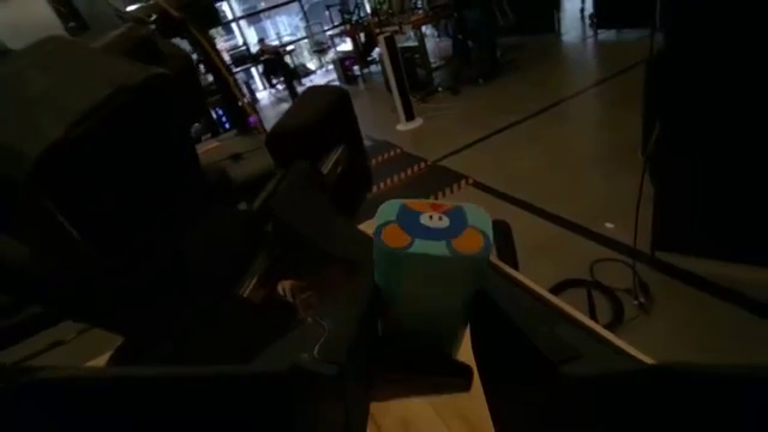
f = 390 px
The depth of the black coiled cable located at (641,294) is 1.488 m.
